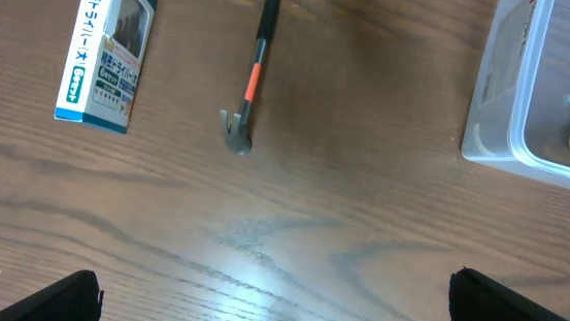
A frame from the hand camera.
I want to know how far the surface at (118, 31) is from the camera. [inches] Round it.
That's 11 inches.
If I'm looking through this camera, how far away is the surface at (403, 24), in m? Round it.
Roughly 0.32 meters from the viewpoint.
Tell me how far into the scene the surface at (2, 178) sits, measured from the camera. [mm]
Estimated at 318 millimeters.
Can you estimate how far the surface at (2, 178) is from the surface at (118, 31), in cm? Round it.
approx 19 centimeters
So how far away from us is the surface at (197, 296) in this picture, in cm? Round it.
Its depth is about 30 centimeters.
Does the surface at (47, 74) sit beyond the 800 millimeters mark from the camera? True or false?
false
